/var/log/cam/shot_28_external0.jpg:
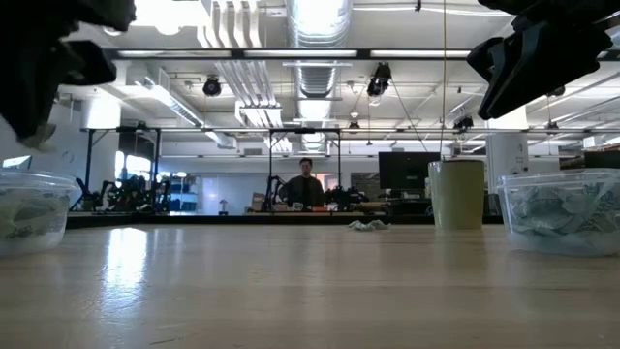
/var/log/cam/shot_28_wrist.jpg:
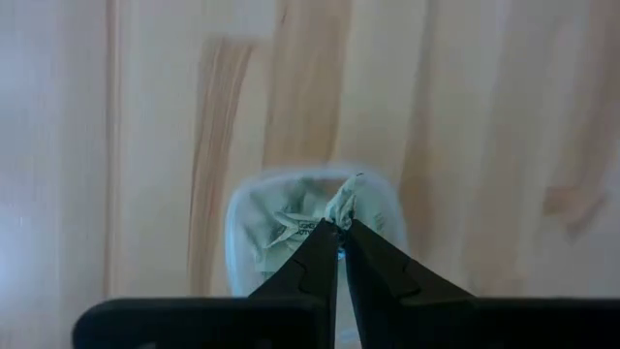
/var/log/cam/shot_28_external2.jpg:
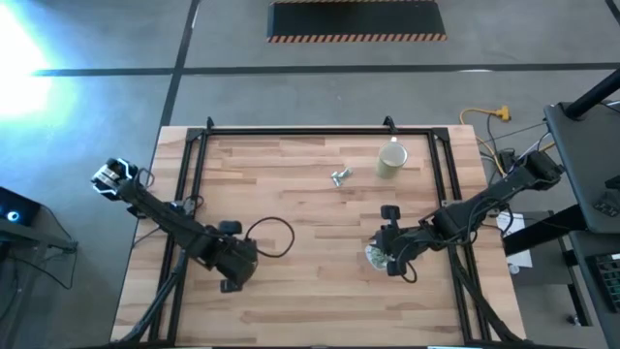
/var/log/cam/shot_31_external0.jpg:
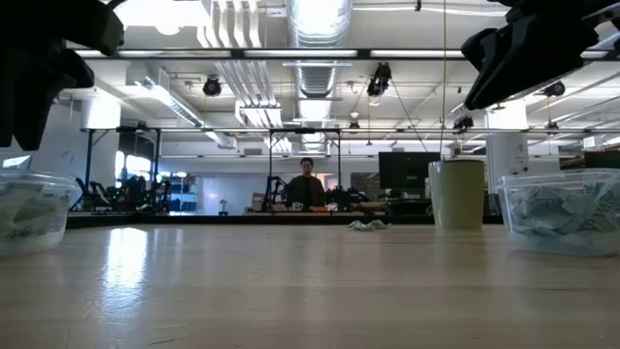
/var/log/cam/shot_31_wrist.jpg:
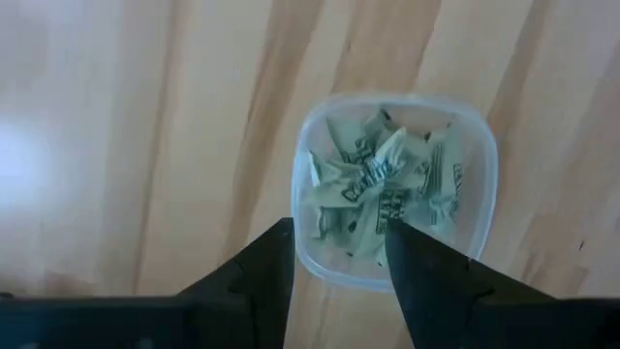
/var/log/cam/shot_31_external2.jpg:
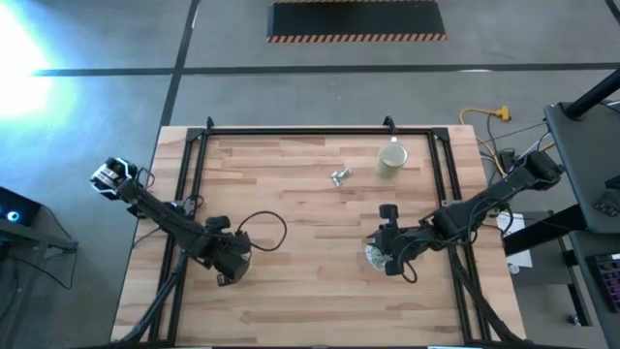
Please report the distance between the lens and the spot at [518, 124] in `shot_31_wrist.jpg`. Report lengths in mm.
169 millimetres.
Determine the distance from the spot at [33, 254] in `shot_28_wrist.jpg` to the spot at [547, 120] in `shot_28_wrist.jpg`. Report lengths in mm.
340 millimetres.
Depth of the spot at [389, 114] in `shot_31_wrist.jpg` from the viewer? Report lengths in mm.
174 millimetres.
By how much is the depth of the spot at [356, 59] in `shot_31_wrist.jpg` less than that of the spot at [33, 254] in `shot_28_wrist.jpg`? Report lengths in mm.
38 millimetres.
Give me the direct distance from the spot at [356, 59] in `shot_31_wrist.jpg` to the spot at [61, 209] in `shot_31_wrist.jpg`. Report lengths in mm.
220 millimetres.
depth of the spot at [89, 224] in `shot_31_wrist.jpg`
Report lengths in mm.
216 millimetres.
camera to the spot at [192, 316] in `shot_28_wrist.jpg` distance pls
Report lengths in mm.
35 millimetres.
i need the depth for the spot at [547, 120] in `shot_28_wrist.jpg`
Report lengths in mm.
186 millimetres.
